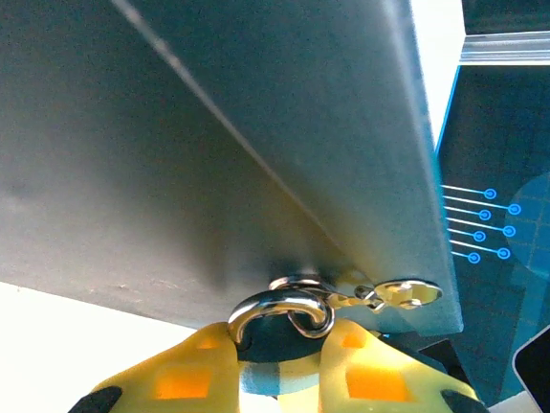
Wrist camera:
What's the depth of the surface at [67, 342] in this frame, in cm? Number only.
14

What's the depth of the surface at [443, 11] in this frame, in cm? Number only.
48

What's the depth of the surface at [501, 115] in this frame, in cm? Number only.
64

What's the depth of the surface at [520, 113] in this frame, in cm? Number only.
62

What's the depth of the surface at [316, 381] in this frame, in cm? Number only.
7

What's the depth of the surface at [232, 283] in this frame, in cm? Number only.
9

